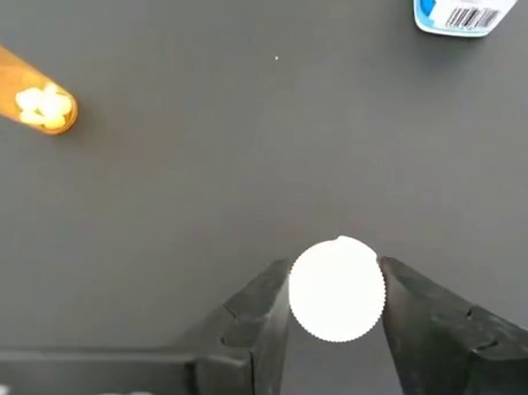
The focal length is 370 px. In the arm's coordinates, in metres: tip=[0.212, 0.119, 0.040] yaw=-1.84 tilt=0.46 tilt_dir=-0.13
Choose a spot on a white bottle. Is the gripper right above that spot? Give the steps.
White bottle: pixel (451, 17)
Where the gripper would land: (332, 271)
Error right in the picture ≈ 0.051 m
Error up in the picture ≈ 0.101 m
Picture right, in the arm's axes = (cos(yaw), sin(yaw)) = (cos(-1.84), sin(-1.84)) = (-0.266, -0.964)
Picture up, in the arm's axes = (-sin(yaw), cos(yaw)) = (0.964, -0.266)
Move = error right × picture right + error up × picture up = 0.051 × (-0.266, -0.964) + 0.101 × (0.964, -0.266) = (0.084, -0.076) m
Goal = tip + move = (0.212, 0.119) + (0.084, -0.076) = (0.296, 0.043) m
Distance to move = √(0.084² + (-0.076)²) = 0.113 m
Lined up (within 0.02 m)? 0.113 ≥ 0.02, so no
